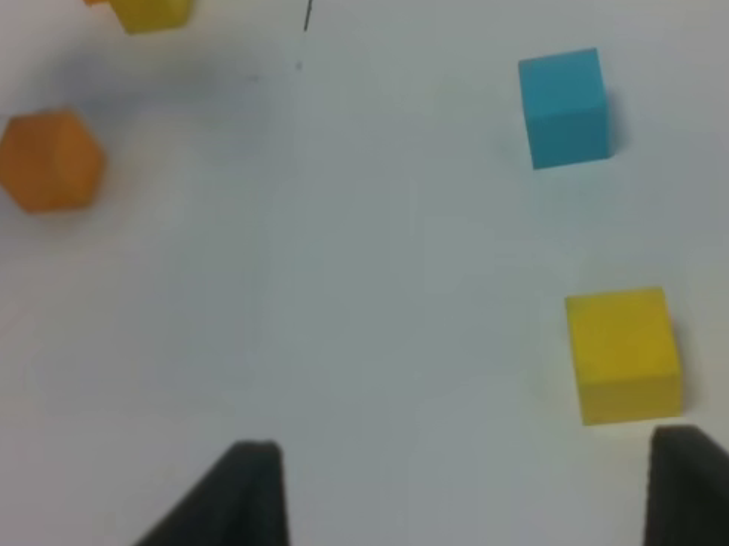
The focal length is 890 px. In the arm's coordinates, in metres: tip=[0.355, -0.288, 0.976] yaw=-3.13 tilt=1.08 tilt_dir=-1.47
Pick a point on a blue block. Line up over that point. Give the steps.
Blue block: pixel (566, 107)
Going straight down, the gripper lands: below the image
Error right in the image ≈ 0.035 m
Error up in the image ≈ 0.275 m
Image right, in the arm's axes = (cos(yaw), sin(yaw)) = (cos(-3.13), sin(-3.13)) = (-1.000, -0.012)
Image up, in the arm's axes = (-sin(yaw), cos(yaw)) = (0.012, -1.000)
Move = error right · image right + error up · image up = 0.035 · (-1.000, -0.012) + 0.275 · (0.012, -1.000) = (-0.032, -0.275) m
New position = tip + move = (0.355, -0.288) + (-0.032, -0.275) = (0.323, -0.563) m
Distance to move = √((-0.032)² + (-0.275)²) = 0.277 m
Already lined up (within 0.02 m)? 0.277 ≥ 0.02, so no
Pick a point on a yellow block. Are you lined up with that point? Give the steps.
Yellow block: pixel (621, 356)
Going straight down, the gripper lands: below the image
Error right in the image ≈ 0.041 m
Error up in the image ≈ 0.140 m
Image right, in the arm's axes = (cos(yaw), sin(yaw)) = (cos(-3.13), sin(-3.13)) = (-1.000, -0.012)
Image up, in the arm's axes = (-sin(yaw), cos(yaw)) = (0.012, -1.000)
Move = error right · image right + error up · image up = 0.041 · (-1.000, -0.012) + 0.140 · (0.012, -1.000) = (-0.039, -0.140) m
New position = tip + move = (0.355, -0.288) + (-0.039, -0.140) = (0.316, -0.428) m
Distance to move = √((-0.039)² + (-0.140)²) = 0.145 m
Lined up (within 0.02 m)? 0.145 ≥ 0.02, so no
